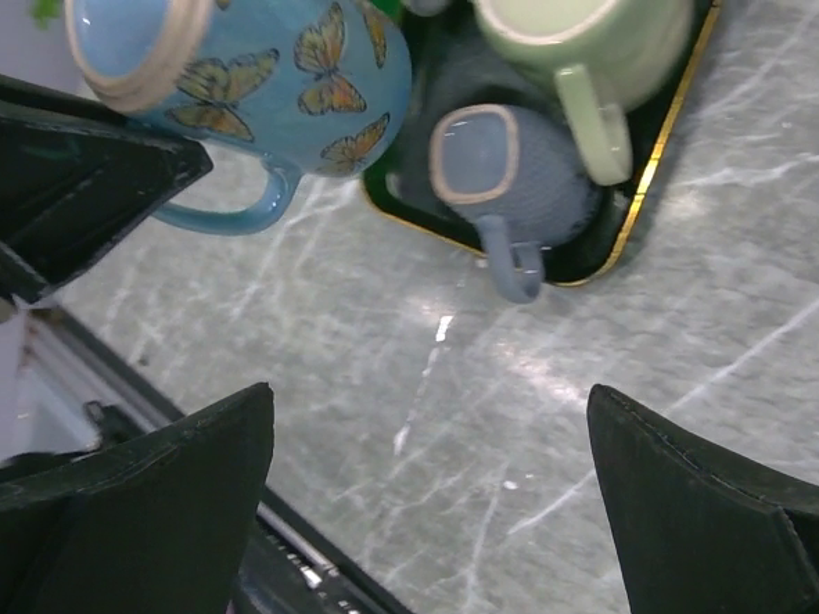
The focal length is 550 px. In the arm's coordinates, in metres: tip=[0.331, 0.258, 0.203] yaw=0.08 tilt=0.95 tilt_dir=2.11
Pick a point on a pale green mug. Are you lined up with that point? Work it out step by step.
Pale green mug: pixel (600, 54)
Spot straight below the gripper: (621, 346)
Offset right in the image ≈ 0.013 m (as if seen from straight overhead; perspective puts the point's pixel left of the landing spot)
Offset up in the image ≈ 0.127 m
Image right, in the arm's axes = (cos(yaw), sin(yaw)) = (cos(0.08), sin(0.08)) = (0.997, 0.080)
Image up, in the arm's axes = (-sin(yaw), cos(yaw)) = (-0.080, 0.997)
Move = offset right * image right + offset up * image up = 0.013 * (0.997, 0.080) + 0.127 * (-0.080, 0.997) = (0.003, 0.128) m
Goal = tip + move = (0.331, 0.258) + (0.003, 0.128) = (0.334, 0.386) m
Length of the move = sqrt(0.003^2 + 0.128^2) = 0.128 m
Lined up (within 0.02 m)? 0.128 >= 0.02, so no
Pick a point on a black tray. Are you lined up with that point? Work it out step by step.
Black tray: pixel (585, 257)
Spot straight below the gripper: (621, 346)
Offset right in the image ≈ -0.019 m
Offset up in the image ≈ 0.051 m
Image right, in the arm's axes = (cos(yaw), sin(yaw)) = (cos(0.08), sin(0.08)) = (0.997, 0.080)
Image up, in the arm's axes = (-sin(yaw), cos(yaw)) = (-0.080, 0.997)
Move = offset right * image right + offset up * image up = -0.019 * (0.997, 0.080) + 0.051 * (-0.080, 0.997) = (-0.023, 0.049) m
Goal = tip + move = (0.331, 0.258) + (-0.023, 0.049) = (0.308, 0.307) m
Length of the move = sqrt((-0.023)^2 + 0.049^2) = 0.054 m
Lined up (within 0.02 m)? 0.054 >= 0.02, so no
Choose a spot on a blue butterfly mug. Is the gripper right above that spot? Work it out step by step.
Blue butterfly mug: pixel (298, 83)
Spot straight below the gripper: (621, 346)
Offset right in the image ≈ -0.079 m
Offset up in the image ≈ 0.110 m
Image right, in the arm's axes = (cos(yaw), sin(yaw)) = (cos(0.08), sin(0.08)) = (0.997, 0.080)
Image up, in the arm's axes = (-sin(yaw), cos(yaw)) = (-0.080, 0.997)
Move = offset right * image right + offset up * image up = -0.079 * (0.997, 0.080) + 0.110 * (-0.080, 0.997) = (-0.088, 0.103) m
Goal = tip + move = (0.331, 0.258) + (-0.088, 0.103) = (0.243, 0.361) m
Length of the move = sqrt((-0.088)^2 + 0.103^2) = 0.135 m
Lined up (within 0.02 m)? 0.135 >= 0.02, so no
